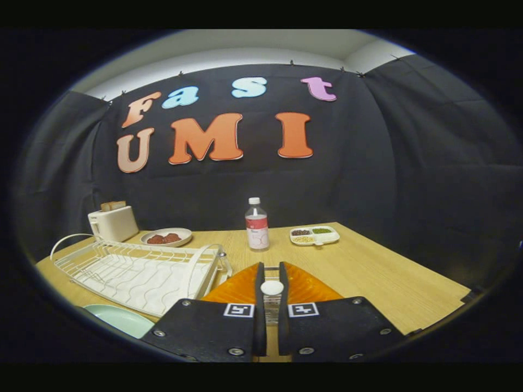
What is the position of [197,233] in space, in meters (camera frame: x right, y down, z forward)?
(-0.254, 0.165, 0.661)

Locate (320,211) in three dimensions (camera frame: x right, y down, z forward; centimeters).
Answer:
(25.8, 7.6, 74.6)

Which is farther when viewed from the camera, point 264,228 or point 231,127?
point 231,127

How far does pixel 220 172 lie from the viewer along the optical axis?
2.414ft

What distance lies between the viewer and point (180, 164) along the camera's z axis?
2.414 ft

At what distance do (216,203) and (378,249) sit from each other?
0.64 m

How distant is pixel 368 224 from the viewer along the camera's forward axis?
2.430 feet

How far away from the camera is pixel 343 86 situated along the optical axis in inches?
28.15

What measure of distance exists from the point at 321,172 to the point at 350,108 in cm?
44.1

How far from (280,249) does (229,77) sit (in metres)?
0.94

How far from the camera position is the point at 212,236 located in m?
0.62

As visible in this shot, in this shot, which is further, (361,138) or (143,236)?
(361,138)

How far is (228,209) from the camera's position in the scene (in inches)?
29.23

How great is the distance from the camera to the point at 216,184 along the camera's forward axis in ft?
2.42

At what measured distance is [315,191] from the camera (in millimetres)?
740

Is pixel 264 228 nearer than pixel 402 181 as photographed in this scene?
Yes

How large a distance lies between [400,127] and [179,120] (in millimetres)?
1091

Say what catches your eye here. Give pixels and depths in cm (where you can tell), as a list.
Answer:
- bottle [271, 288]
- pale plate [122, 318]
- wooden table [392, 283]: 23.6 cm
- white dish rack [141, 273]: 31.2 cm
- orange basket [308, 288]
